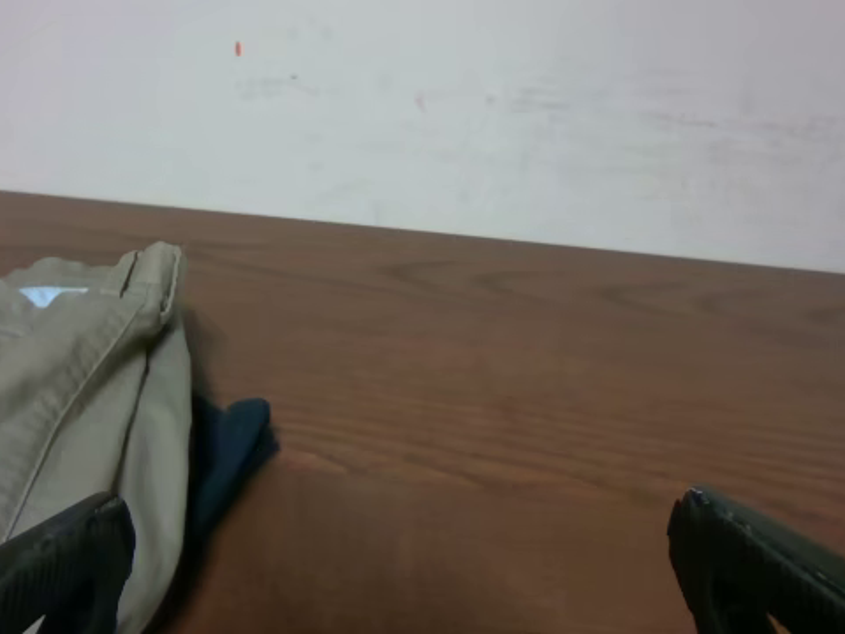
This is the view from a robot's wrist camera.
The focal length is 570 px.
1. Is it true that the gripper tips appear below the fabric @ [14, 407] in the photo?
yes
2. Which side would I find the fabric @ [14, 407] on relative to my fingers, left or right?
left
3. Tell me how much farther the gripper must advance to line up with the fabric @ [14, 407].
4.3 in
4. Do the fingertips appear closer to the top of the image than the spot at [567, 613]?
yes
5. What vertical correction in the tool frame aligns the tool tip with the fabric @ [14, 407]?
down 2.1 in
